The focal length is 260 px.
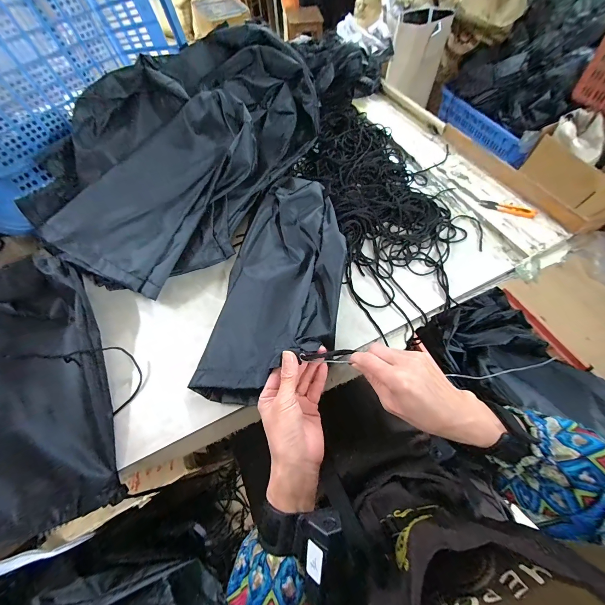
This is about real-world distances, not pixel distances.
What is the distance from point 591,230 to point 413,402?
1.71 m

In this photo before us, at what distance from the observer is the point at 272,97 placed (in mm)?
550

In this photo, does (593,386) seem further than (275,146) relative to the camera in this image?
Yes

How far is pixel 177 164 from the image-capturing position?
522mm

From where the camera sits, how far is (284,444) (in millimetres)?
261

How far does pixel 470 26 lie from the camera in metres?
1.23

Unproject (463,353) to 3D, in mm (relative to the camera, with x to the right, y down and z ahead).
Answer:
(502, 159, 804)

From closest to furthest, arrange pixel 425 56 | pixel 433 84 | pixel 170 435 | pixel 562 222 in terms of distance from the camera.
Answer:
1. pixel 170 435
2. pixel 562 222
3. pixel 425 56
4. pixel 433 84

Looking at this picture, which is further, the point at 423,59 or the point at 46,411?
the point at 423,59

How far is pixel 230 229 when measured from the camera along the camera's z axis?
0.53 m

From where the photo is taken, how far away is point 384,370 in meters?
0.27

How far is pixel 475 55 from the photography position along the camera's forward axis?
1.34 metres

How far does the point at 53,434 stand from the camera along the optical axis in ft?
1.25

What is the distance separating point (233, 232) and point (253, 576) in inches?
19.96

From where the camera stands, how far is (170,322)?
0.46m

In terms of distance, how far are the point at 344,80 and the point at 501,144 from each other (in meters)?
0.97

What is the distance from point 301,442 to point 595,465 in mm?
292

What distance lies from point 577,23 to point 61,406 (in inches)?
83.23

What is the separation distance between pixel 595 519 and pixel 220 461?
711mm

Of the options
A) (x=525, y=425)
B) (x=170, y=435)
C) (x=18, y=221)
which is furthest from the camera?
(x=18, y=221)

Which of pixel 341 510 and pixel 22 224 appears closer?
pixel 341 510

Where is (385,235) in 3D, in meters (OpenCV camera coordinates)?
(0.165, -0.134, 0.515)

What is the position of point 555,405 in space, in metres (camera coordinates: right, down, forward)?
(0.733, 0.298, 0.745)
